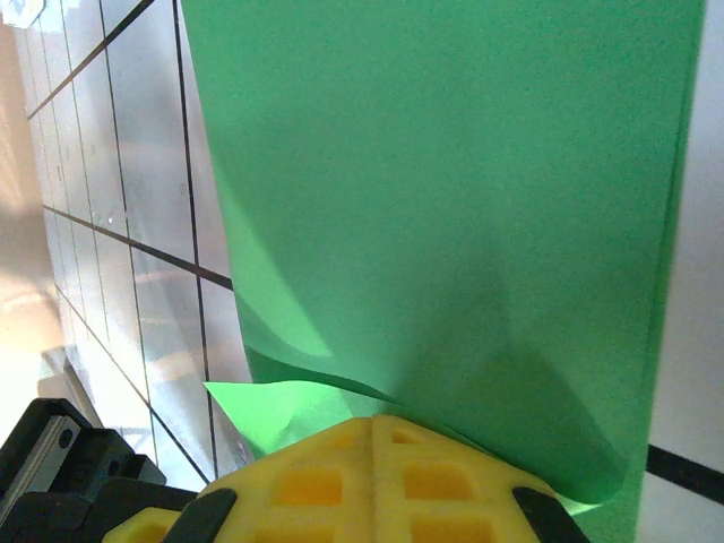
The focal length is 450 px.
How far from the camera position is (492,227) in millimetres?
68

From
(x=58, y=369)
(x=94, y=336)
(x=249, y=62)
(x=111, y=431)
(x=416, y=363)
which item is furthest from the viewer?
(x=58, y=369)

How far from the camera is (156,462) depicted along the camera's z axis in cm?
27.8

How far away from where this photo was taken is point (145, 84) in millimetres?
185

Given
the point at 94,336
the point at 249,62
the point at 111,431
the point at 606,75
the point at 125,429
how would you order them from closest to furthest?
the point at 606,75
the point at 249,62
the point at 111,431
the point at 125,429
the point at 94,336

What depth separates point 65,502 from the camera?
124 mm

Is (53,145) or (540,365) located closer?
(540,365)

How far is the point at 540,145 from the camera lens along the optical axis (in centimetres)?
6.1

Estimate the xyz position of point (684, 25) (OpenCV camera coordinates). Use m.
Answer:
(0.035, -0.027, 0.047)

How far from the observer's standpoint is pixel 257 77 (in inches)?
4.49

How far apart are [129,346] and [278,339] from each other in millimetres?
204

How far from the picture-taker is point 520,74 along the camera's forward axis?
61 mm

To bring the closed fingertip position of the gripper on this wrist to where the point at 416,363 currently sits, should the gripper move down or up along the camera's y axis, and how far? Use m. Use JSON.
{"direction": "up", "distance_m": 0.018}

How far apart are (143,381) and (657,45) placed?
0.292 metres

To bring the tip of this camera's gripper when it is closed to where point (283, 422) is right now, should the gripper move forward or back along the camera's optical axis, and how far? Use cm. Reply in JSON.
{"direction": "forward", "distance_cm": 2.8}

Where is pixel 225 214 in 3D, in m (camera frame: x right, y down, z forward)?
(-0.043, -0.020, 0.141)

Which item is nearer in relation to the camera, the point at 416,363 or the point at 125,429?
the point at 416,363

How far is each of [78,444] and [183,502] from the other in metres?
0.058

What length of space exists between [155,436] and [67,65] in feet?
0.833

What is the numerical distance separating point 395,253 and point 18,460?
13.7cm

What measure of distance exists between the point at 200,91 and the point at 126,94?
96 mm

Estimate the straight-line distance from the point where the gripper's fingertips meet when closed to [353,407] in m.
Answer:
0.013

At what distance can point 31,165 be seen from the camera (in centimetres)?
57.5

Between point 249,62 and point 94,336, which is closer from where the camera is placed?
point 249,62

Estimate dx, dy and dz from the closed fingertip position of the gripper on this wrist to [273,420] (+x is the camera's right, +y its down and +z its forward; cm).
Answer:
(-2.7, 0.5, 3.0)

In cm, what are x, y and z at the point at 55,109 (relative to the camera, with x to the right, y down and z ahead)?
(-25.1, -13.7, 36.4)

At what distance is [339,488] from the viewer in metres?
0.069
